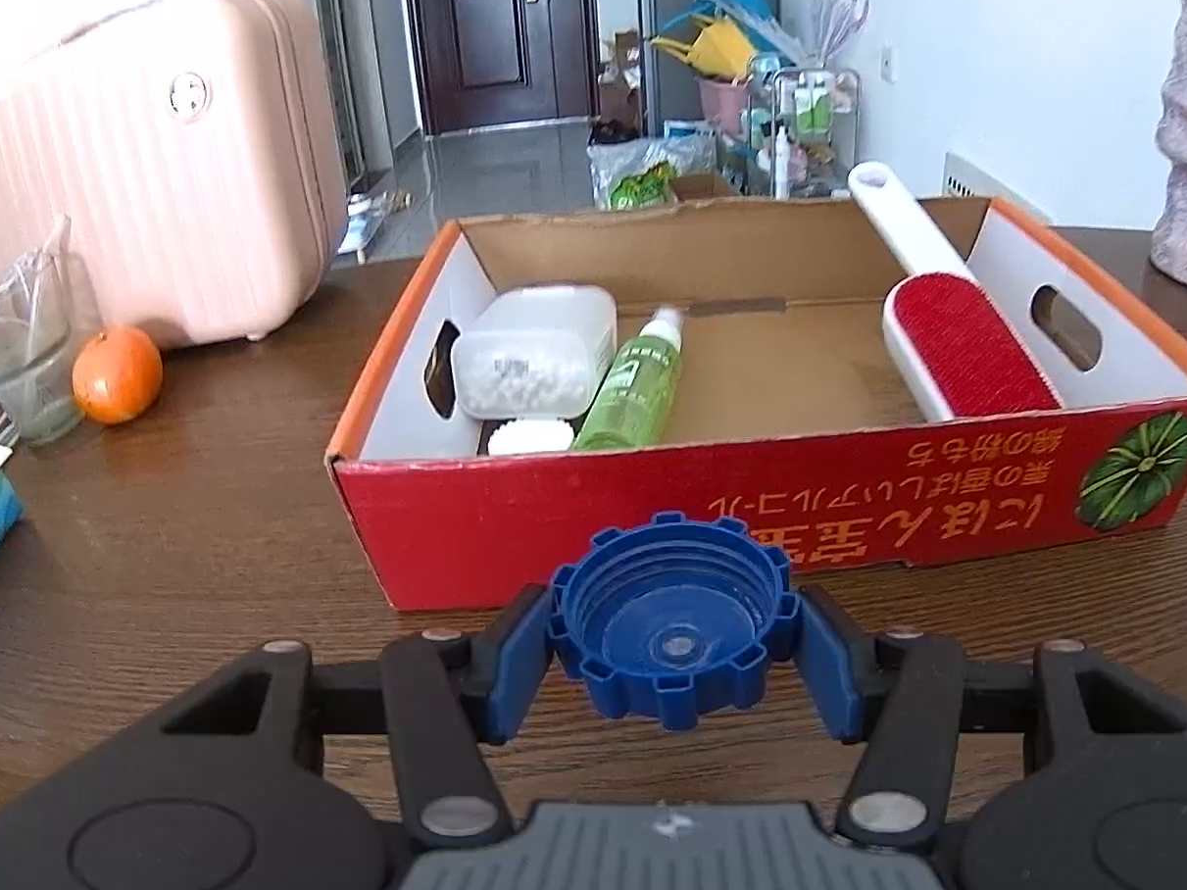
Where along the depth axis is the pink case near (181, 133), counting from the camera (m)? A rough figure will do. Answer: 0.34 meters
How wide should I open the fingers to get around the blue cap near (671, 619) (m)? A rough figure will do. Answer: 0.05 meters
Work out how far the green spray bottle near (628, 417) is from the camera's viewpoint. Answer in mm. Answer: 301 millimeters
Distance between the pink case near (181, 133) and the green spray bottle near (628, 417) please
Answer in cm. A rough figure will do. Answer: 33 centimeters
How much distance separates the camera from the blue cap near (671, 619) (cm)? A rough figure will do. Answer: 15 centimeters
